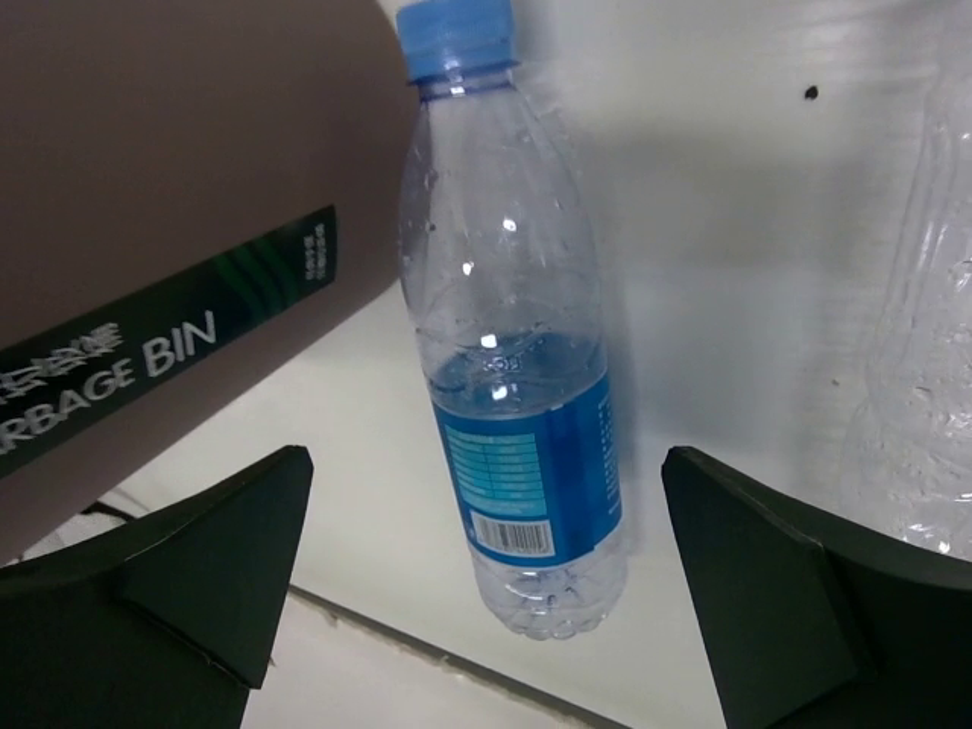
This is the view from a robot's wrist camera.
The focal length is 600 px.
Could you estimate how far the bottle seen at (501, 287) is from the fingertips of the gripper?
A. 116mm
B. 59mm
B
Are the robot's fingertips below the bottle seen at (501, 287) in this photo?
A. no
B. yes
B
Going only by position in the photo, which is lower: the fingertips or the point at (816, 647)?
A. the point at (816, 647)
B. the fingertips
A
